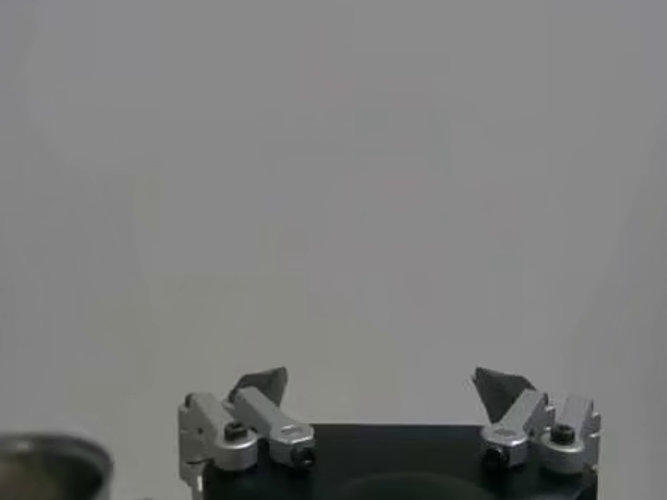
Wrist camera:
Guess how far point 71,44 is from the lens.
Somewhere near 58.0 centimeters.
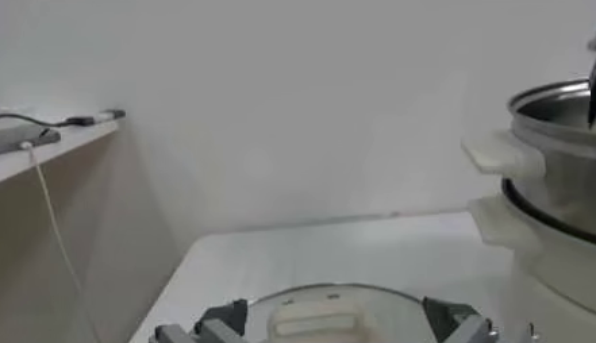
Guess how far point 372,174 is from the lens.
Somewhere near 70.8 centimeters.
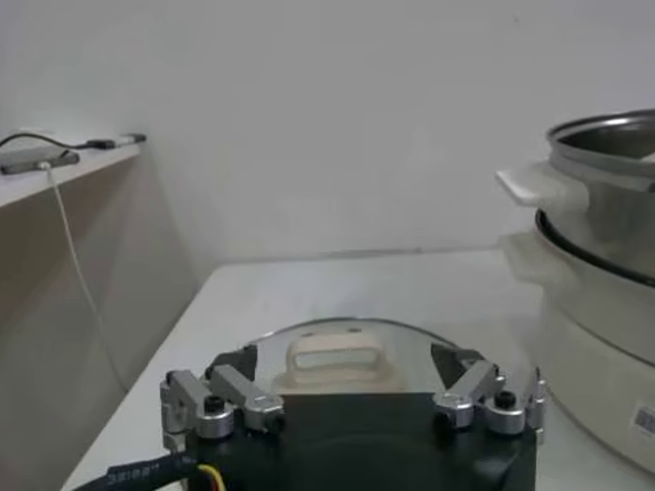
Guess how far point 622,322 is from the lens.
Somewhere near 28.5 centimeters.
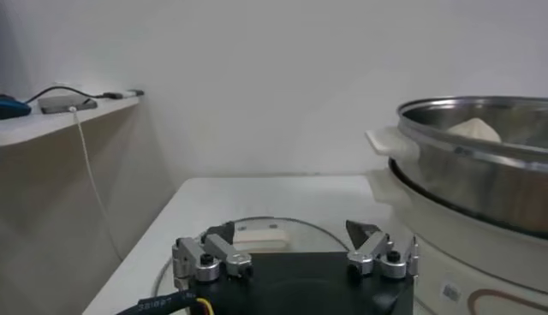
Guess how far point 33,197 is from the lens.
Somewhere near 75.7 centimeters.
